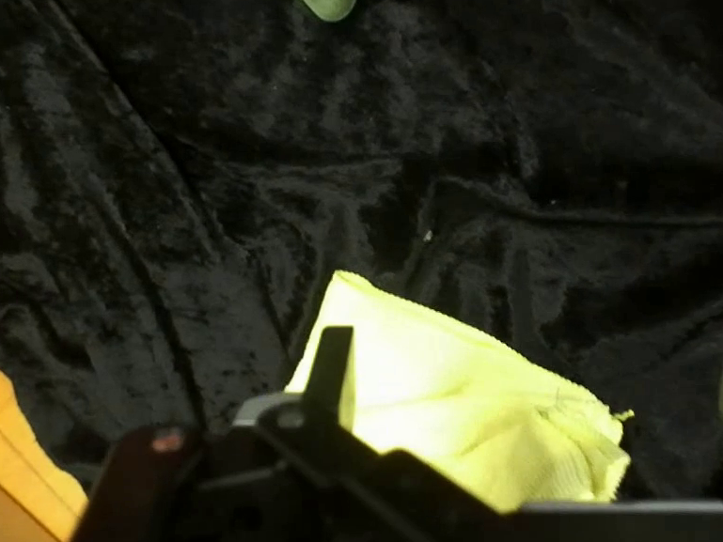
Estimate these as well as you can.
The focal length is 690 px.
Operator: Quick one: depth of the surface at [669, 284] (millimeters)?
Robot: It's roughly 302 millimeters from the lens.
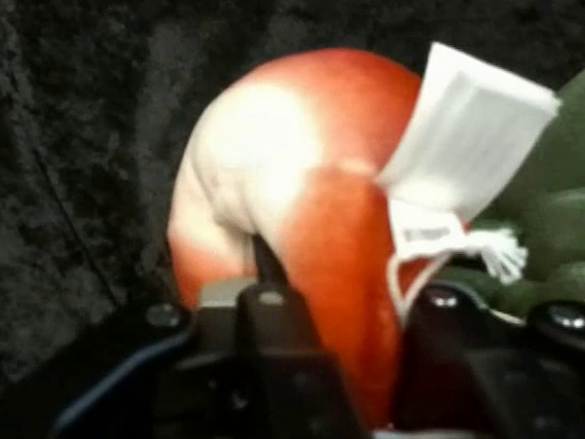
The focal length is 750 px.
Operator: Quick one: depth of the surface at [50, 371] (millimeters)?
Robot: It's roughly 104 millimeters from the lens.
